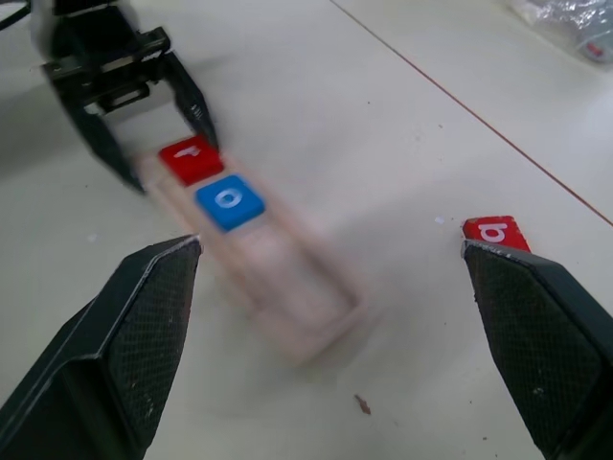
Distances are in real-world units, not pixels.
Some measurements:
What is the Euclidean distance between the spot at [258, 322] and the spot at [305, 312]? Close to 25 mm.
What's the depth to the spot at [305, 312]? 200 mm or so.
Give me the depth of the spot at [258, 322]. It's 194 mm away.
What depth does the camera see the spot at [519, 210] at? It's roughly 240 mm from the lens.
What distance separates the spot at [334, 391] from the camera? Estimated at 177 mm.
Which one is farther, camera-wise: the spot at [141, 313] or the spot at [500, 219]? The spot at [500, 219] is the more distant one.
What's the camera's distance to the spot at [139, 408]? Maybe 65 mm.
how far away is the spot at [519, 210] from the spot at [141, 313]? It's about 243 mm.
